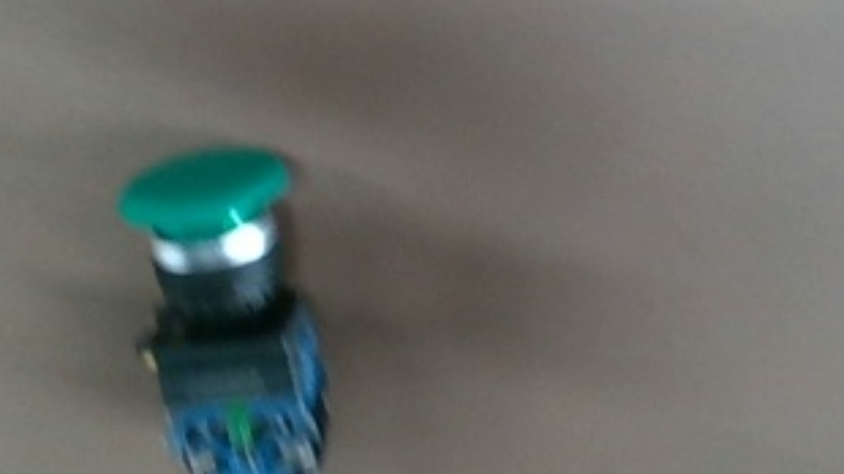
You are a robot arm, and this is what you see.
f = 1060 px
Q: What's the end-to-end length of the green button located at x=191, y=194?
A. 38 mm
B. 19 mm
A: A. 38 mm
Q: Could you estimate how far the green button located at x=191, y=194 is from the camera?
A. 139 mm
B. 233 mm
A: B. 233 mm
